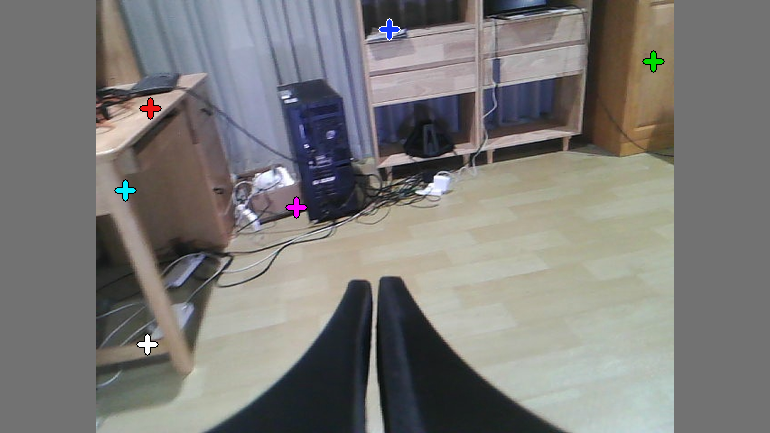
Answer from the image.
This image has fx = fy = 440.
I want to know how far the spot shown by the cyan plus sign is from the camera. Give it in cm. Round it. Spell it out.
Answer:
One hundred seventeen centimetres.
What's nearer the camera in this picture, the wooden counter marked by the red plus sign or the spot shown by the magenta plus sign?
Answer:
The wooden counter marked by the red plus sign.
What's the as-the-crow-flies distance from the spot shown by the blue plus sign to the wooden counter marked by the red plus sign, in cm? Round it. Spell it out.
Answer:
One hundred twenty-four centimetres.
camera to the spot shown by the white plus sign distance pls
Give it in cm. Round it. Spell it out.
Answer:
One hundred thirty-six centimetres.
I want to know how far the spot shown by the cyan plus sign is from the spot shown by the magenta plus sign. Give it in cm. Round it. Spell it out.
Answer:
One hundred sixteen centimetres.
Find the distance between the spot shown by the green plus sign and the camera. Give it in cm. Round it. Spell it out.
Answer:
Two hundred twenty-five centimetres.
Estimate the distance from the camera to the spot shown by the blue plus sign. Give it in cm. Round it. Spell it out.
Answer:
Two hundred twenty-six centimetres.
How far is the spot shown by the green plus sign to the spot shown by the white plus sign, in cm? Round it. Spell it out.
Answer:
Two hundred fifty-three centimetres.
